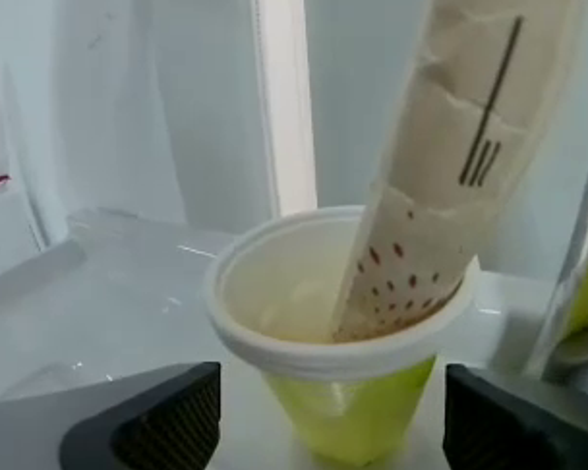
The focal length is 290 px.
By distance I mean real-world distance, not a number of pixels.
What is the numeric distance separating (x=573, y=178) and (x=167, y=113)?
0.35m

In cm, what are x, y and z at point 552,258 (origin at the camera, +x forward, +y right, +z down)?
(22.5, 25.4, 2.6)

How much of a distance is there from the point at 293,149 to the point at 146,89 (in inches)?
6.68

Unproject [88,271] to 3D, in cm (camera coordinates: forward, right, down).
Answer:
(30.5, -23.8, 4.4)

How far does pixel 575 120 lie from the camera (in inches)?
6.69

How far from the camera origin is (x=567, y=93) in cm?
16.6

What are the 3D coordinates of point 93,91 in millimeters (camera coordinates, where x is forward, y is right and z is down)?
(277, -227, -156)

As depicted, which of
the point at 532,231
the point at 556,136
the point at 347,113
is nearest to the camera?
the point at 556,136

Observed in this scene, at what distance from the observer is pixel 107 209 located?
350mm

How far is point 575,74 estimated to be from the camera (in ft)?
0.51

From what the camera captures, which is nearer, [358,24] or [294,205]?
[358,24]

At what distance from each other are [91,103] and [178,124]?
0.17 m

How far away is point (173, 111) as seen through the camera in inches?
8.50

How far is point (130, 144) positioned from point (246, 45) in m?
0.15

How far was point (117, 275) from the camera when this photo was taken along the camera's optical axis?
27.6cm

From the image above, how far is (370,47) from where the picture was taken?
249 millimetres

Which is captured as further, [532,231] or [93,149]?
[93,149]

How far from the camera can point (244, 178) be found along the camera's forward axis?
29.3 cm

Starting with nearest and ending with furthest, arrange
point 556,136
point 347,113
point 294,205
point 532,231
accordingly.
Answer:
point 556,136 < point 532,231 < point 347,113 < point 294,205

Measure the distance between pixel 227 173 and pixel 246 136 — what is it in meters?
0.04

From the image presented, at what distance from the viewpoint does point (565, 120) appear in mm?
175

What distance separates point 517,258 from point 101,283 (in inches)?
16.61
